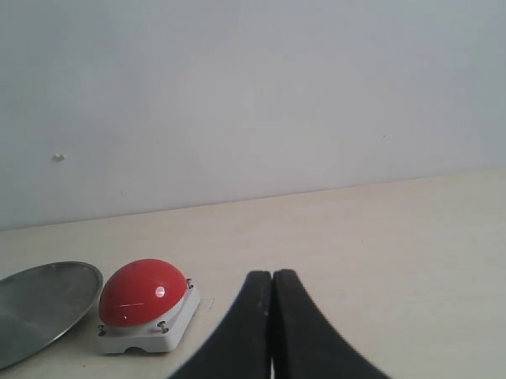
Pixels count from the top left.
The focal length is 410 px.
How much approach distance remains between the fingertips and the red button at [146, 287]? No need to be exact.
approx. 25 centimetres
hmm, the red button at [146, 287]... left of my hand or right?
left
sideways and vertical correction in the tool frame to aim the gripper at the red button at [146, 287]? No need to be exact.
left by 12 centimetres and down by 17 centimetres
